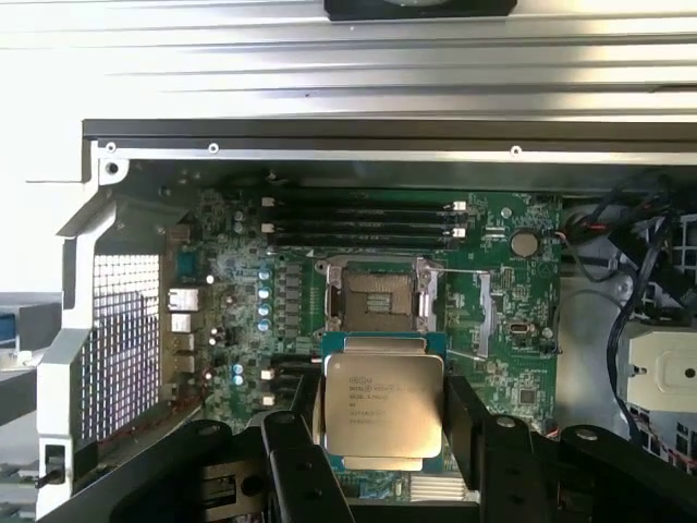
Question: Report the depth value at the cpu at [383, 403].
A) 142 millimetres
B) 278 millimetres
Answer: A) 142 millimetres

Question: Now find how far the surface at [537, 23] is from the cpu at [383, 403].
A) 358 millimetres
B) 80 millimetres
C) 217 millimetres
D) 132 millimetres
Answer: A) 358 millimetres

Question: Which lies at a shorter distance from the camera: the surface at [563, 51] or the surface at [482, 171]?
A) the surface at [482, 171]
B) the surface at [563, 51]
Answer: A) the surface at [482, 171]

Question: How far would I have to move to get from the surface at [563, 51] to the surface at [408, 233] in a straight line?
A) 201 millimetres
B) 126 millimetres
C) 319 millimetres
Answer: A) 201 millimetres

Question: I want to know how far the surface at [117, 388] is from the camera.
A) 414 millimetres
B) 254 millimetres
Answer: B) 254 millimetres

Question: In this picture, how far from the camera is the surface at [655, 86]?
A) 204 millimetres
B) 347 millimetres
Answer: B) 347 millimetres

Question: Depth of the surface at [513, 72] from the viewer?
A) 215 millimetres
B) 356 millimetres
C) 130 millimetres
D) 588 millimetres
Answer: B) 356 millimetres

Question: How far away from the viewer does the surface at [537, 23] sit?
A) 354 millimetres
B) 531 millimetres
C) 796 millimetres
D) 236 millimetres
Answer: A) 354 millimetres

